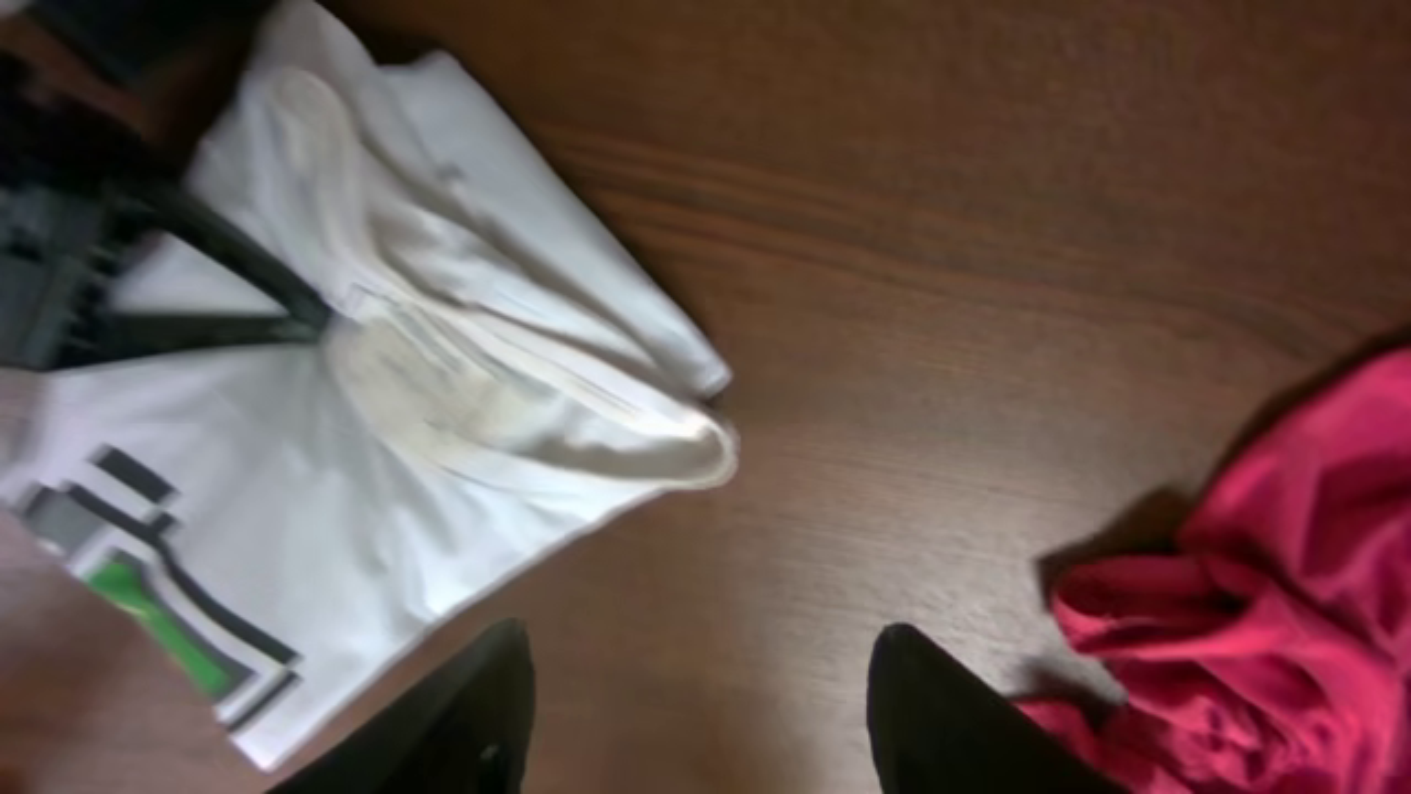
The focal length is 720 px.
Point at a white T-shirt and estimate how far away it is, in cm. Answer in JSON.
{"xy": [442, 486], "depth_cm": 27.4}
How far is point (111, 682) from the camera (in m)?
0.32
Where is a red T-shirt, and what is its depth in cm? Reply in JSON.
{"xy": [1257, 585], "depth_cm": 26.0}
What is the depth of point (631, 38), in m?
0.25
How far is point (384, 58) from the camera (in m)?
0.25
